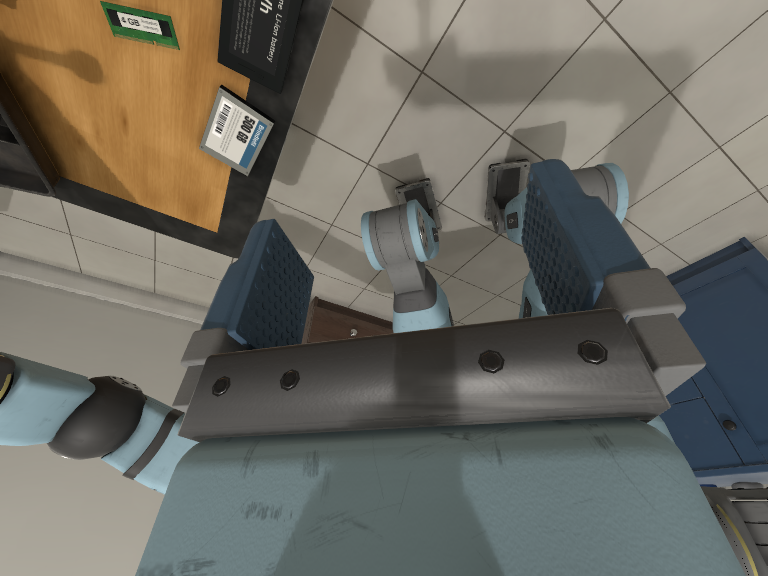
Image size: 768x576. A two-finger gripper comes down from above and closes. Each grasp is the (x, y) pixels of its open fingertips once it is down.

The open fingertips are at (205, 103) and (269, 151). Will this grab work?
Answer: Yes

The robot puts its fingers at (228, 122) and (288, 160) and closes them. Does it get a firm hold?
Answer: No

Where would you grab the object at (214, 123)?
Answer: [[201, 112], [268, 153]]

